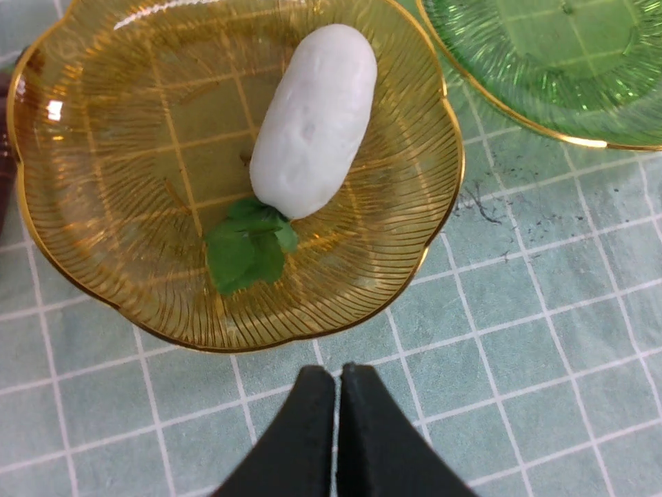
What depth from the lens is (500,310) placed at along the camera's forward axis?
1.246 feet

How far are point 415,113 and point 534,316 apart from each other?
144 millimetres

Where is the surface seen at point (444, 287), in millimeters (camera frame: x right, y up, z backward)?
(69, -24, -378)

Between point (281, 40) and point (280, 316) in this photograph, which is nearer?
point (280, 316)

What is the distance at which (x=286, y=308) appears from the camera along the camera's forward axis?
356mm

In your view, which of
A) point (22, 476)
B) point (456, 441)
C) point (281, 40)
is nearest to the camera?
point (22, 476)

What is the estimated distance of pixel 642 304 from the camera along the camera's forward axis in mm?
392

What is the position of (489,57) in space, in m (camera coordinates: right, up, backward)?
(0.106, 0.127, -0.420)

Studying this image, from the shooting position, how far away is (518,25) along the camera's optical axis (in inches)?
17.12

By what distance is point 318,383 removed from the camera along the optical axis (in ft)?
0.344

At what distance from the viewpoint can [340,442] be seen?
0.111 metres

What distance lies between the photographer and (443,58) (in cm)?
39.7

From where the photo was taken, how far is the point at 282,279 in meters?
0.363

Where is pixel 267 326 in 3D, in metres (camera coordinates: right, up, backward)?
(-0.034, -0.043, -0.339)

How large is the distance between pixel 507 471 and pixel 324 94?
23.6cm

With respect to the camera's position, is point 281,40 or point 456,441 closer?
point 456,441

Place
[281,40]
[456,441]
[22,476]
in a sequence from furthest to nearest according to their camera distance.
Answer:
1. [281,40]
2. [456,441]
3. [22,476]

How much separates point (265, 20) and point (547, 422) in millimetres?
300

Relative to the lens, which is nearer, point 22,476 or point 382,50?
point 22,476

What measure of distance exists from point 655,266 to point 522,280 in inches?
3.53

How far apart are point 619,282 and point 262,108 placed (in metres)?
0.250

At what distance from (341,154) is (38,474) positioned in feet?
0.764

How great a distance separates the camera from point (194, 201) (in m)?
0.371
